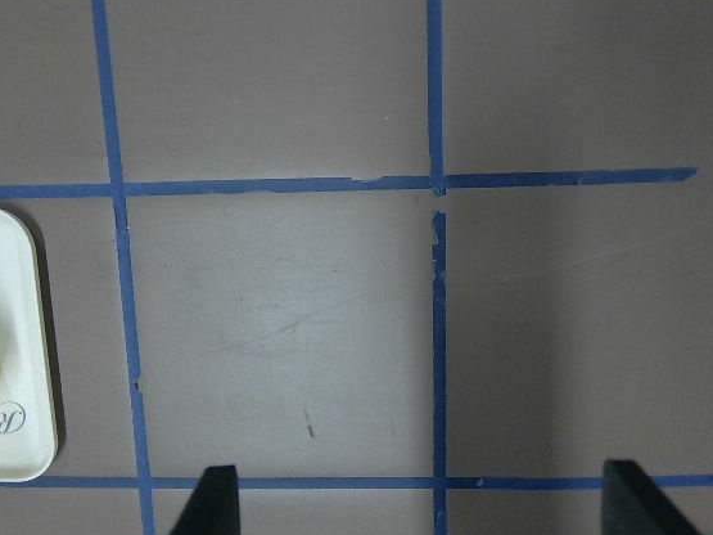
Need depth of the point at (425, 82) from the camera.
42.5 centimetres

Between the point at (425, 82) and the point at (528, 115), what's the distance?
7.7 centimetres

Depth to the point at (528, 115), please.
42.4 centimetres

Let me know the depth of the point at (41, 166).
45.6 centimetres

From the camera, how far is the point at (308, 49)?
42.7 centimetres

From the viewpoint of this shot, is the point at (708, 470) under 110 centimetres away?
yep

